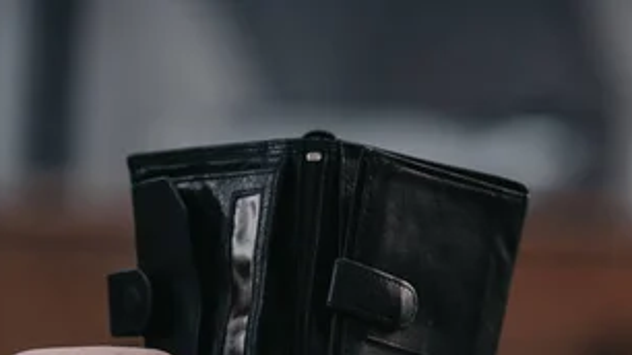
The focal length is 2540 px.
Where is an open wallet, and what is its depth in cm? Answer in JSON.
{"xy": [329, 281], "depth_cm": 94.2}
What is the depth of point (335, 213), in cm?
93.8
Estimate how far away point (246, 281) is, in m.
0.945
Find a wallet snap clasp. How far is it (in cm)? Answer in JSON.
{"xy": [372, 296], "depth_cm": 94.2}
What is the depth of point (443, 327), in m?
0.969
